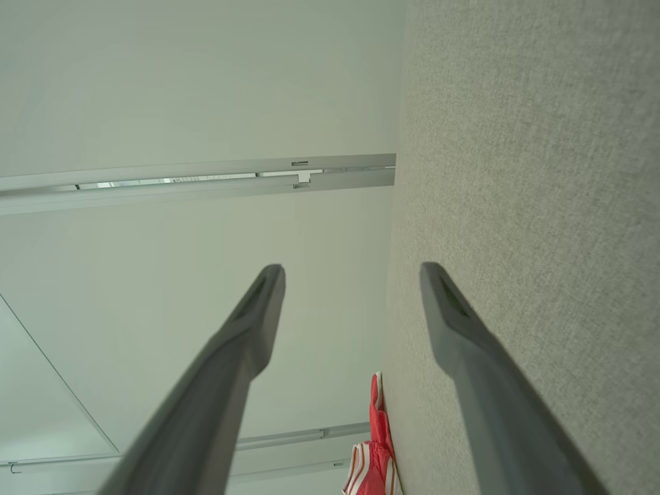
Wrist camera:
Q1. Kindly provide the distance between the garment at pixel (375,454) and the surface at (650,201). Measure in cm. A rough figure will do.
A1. They're about 56 cm apart.

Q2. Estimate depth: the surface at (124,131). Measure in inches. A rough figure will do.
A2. About 26 in.

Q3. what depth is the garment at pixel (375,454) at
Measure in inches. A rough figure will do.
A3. 21 in, roughly.

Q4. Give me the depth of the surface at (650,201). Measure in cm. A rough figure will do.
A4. It's 11 cm away.

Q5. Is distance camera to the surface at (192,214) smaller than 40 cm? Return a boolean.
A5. false

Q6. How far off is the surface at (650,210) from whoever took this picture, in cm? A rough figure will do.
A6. Around 11 cm.

